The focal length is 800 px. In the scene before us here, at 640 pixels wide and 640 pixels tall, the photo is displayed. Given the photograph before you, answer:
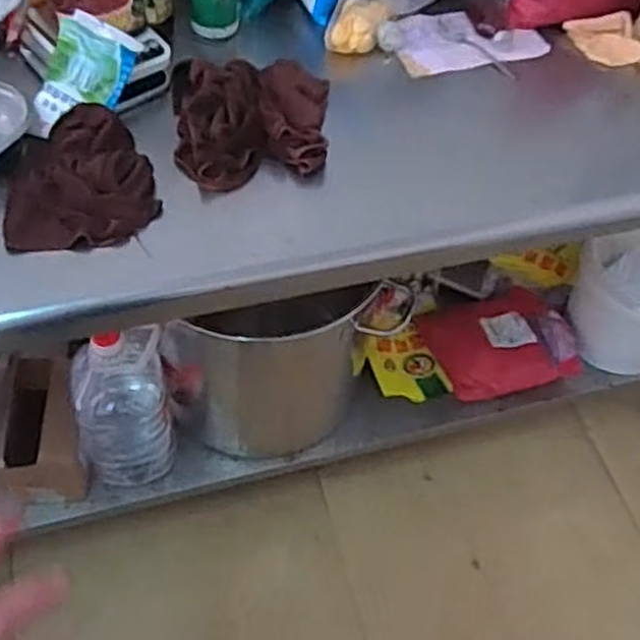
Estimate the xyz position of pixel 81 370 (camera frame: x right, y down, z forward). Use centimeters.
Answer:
(-35.2, 7.4, 117.9)

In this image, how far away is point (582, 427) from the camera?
1.717m

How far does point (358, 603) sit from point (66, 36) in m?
1.048

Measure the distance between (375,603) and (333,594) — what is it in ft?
0.251

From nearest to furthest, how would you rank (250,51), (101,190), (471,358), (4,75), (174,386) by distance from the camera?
(101,190)
(4,75)
(250,51)
(174,386)
(471,358)

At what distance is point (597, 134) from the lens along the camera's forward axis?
1184 mm

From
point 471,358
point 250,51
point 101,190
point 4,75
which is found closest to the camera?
point 101,190

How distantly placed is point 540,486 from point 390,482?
29.5 centimetres

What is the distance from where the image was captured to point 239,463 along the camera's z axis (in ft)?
4.661

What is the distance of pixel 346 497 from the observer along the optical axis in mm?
1558

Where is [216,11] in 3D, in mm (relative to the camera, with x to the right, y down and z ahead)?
(-143, -426, 1075)

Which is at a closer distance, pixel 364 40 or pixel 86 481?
pixel 364 40

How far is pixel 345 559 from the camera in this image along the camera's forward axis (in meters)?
1.485

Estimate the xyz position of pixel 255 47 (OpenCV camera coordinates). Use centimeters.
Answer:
(-9.6, -41.0, 117.4)

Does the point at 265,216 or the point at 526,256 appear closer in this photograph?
the point at 265,216

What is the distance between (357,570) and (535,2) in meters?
1.005

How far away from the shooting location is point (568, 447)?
1675mm

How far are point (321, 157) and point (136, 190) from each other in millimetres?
232

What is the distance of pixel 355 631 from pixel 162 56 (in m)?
1.003

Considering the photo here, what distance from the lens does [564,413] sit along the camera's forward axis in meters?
1.727

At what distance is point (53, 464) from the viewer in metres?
1.248

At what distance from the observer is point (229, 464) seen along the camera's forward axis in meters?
1.417

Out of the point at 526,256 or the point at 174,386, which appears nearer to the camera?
the point at 174,386
